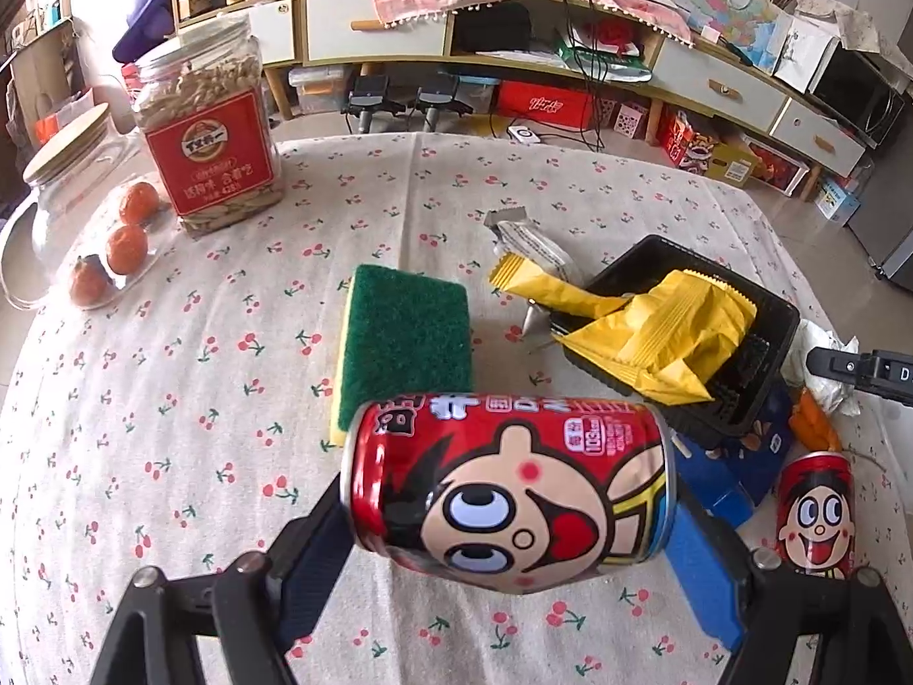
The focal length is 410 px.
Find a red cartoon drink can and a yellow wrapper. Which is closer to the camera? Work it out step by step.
Red cartoon drink can: pixel (495, 492), depth ≈ 9.2 cm
Yellow wrapper: pixel (517, 275), depth ≈ 19.6 cm
Depths: 9.2 < 19.6
Closer to the camera: red cartoon drink can
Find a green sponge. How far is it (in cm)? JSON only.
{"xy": [407, 335], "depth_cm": 17.7}
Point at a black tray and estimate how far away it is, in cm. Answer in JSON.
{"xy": [740, 386], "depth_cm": 19.7}
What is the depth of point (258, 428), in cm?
17.4
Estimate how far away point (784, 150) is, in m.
1.047
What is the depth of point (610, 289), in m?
0.228
